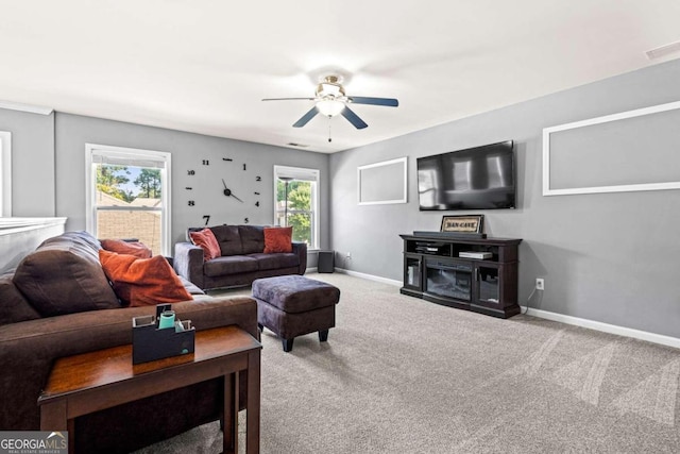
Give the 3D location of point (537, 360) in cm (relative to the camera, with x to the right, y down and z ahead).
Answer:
(150, 102, 254)

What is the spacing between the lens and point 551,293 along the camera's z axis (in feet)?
11.8

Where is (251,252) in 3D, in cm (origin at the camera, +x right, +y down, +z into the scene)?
(-146, 42, 548)

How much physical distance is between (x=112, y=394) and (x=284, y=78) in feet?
9.63

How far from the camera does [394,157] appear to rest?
5.52 meters

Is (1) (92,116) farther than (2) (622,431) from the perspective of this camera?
Yes

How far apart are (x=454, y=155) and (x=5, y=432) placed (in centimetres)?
462

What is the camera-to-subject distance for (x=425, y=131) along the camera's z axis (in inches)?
197

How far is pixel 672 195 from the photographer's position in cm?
284

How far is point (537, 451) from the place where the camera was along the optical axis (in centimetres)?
156

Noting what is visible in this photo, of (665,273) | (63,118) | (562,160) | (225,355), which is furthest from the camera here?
(63,118)

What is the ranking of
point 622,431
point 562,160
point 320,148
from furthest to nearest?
point 320,148, point 562,160, point 622,431

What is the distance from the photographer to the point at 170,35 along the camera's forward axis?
2.50 metres

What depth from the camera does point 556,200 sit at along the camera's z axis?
3.58 m

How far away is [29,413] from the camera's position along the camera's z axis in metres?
1.18

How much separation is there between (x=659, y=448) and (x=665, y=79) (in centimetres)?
297

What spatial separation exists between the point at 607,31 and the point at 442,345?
2.69 metres

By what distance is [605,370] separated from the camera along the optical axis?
2.38m

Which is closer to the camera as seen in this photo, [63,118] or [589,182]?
[589,182]

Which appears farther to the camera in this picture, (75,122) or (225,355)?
(75,122)

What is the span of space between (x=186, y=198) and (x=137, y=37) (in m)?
3.03

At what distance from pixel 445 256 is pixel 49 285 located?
3845mm

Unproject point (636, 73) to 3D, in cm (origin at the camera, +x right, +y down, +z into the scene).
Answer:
(271, -140, 303)
